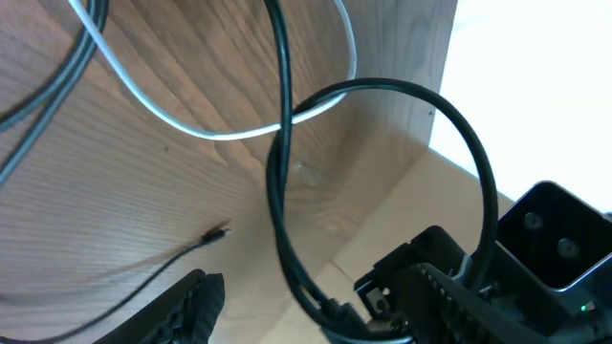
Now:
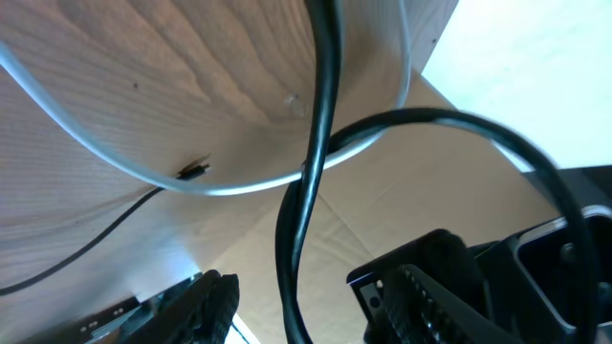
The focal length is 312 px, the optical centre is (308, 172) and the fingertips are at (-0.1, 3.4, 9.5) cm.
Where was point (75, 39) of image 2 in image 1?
[126, 109]
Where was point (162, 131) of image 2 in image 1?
[187, 191]
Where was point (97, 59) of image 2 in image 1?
[139, 126]
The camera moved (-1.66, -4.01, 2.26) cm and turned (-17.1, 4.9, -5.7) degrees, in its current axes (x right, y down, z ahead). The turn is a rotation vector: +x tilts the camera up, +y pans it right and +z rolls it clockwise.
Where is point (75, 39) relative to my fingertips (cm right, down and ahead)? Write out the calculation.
Match in image 1: (126, 109)
Lens distortion: small
With the camera's turn undone = (126, 109) rotated by (17.1, -4.9, 5.7) degrees = (75, -29)
Disparity in y = -29 - 39 = -68 px
Pixels from centre = -29 - 172 = -201 px
Depth = (focal length * move down - pixels from centre * move ahead) / disparity = (312 * (-4.01) - (-201) * 2.26) / (-68) = (-1251.12 - (-454.26)) / (-68) = -796.86 / (-68) = 11.7 cm
Right of the camera ≈ -8.9 cm
Down from the camera ≈ -5.1 cm
From the fingertips = (right, down, depth) - fingertips = (-8.9, -5.1, 11.7) - (-0.1, 3.4, 9.5) = (-8.8, -8.5, 2.2) cm
Between the fingers? no
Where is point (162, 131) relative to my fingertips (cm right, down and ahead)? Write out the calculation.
Match in image 1: (187, 191)
Lens distortion: small
With the camera's turn undone = (187, 191) rotated by (17.1, -4.9, 5.7) degrees = (154, 81)
Disparity in y = 81 - 131 = -50 px
Pixels from centre = 81 - 172 = -91 px
Depth = (focal length * move down - pixels from centre * move ahead) / disparity = (312 * (-4.01) - (-91) * 2.26) / (-50) = (-1251.12 - (-205.66)) / (-50) = -1045.46 / (-50) = 20.9 cm
Right of the camera = (x - centre x) * depth / focal length = (162 - 308) * 20.9 / 312 = -9.8 cm
Down from the camera = (y - centre y) * depth / focal length = (131 - 172) * 20.9 / 312 = -2.7 cm
From the fingertips = (right, down, depth) - fingertips = (-9.8, -2.7, 20.9) - (-0.1, 3.4, 9.5) = (-9.7, -6.1, 11.4) cm
Between the fingers? no
